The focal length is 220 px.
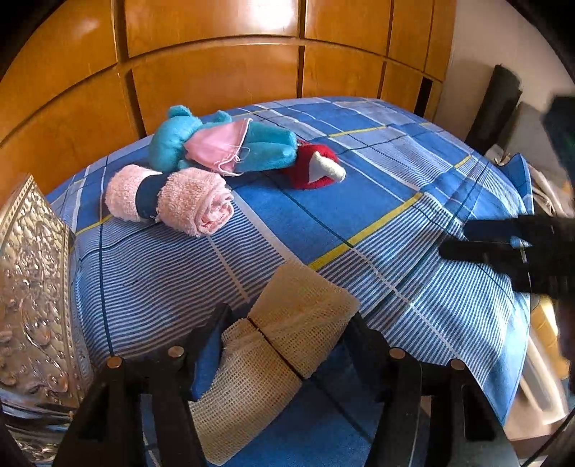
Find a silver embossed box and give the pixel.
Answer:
(32, 287)

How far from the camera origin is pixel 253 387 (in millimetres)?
80

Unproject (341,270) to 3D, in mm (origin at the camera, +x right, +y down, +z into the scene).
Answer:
(36, 13, 140)

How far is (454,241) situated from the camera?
0.113m

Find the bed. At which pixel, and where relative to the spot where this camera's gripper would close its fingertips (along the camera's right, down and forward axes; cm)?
[413,201], offset (13.1, -8.5, 6.5)

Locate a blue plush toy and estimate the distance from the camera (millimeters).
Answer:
(223,144), 158 millimeters

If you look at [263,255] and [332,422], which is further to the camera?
[263,255]

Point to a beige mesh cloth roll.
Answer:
(284,341)

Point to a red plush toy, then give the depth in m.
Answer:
[316,167], 0.167 m

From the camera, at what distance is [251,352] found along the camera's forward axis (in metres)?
0.089

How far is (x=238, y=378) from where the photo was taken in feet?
0.265

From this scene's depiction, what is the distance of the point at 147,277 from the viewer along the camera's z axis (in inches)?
5.05

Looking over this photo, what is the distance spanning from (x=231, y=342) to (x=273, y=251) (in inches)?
2.86

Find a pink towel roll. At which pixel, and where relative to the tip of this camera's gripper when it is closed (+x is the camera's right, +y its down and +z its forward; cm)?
(169, 201), offset (-8.1, -6.9, 0.6)

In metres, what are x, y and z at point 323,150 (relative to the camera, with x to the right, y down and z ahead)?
(0.032, -0.085, 0.173)

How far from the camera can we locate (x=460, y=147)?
357mm

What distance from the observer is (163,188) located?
139mm

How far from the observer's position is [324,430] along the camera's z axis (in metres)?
0.078

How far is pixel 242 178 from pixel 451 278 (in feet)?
0.675

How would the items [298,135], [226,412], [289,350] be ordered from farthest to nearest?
[298,135]
[289,350]
[226,412]

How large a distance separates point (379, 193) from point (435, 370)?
176mm

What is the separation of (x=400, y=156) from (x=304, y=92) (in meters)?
0.351

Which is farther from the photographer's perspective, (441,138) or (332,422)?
(441,138)
